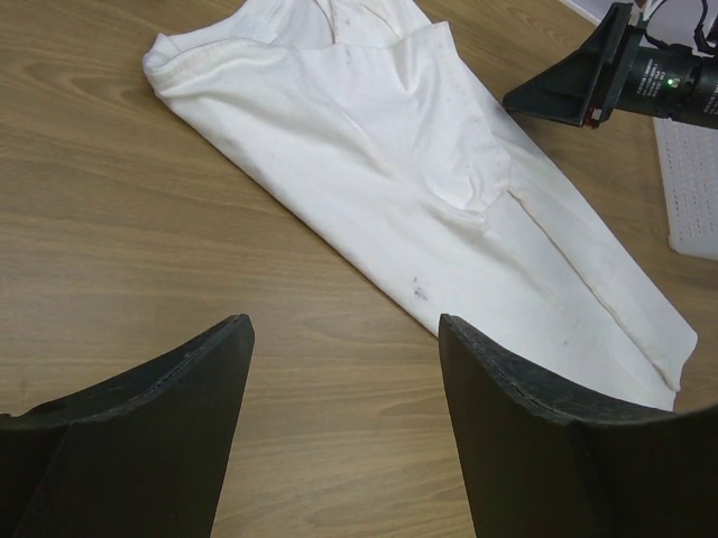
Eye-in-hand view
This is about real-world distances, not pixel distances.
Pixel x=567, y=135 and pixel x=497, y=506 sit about 0.56 meters from each other.
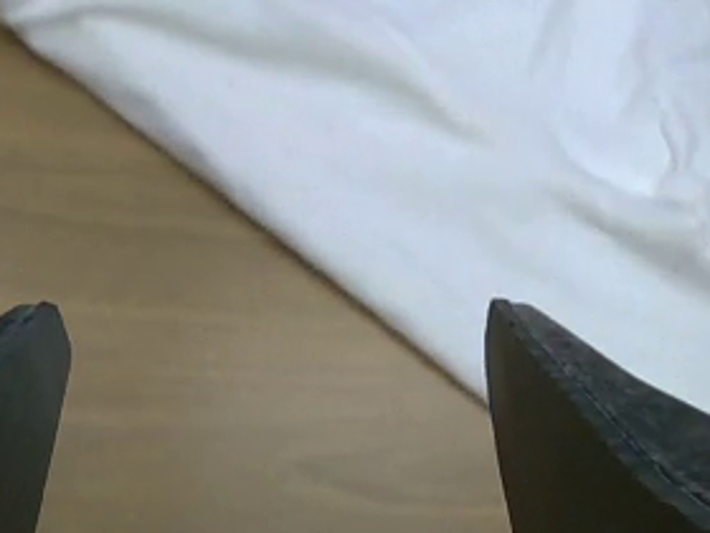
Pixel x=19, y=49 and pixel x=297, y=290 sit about 0.13 meters from each other.
